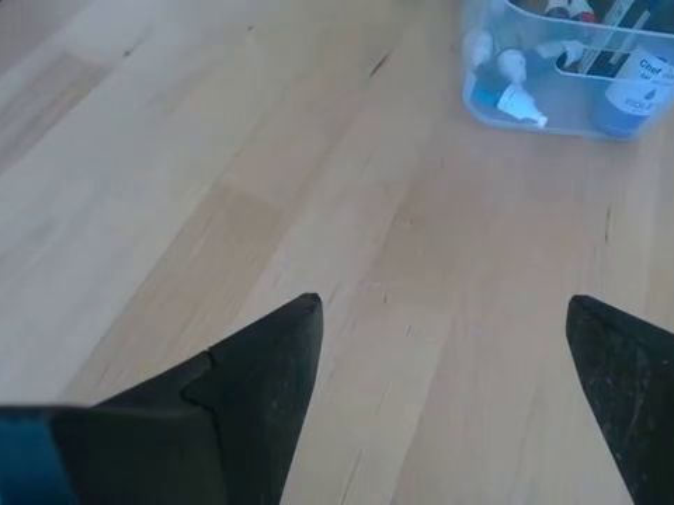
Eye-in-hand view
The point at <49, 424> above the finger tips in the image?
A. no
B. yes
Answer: A
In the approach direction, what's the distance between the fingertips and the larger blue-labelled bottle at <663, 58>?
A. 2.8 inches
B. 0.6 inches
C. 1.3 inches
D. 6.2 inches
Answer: D
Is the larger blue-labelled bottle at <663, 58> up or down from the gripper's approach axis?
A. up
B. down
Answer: A
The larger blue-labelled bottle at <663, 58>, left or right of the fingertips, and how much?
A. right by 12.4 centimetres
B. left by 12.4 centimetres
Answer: A
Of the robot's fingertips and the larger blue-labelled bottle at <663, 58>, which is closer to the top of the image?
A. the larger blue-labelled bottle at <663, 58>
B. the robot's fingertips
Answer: A
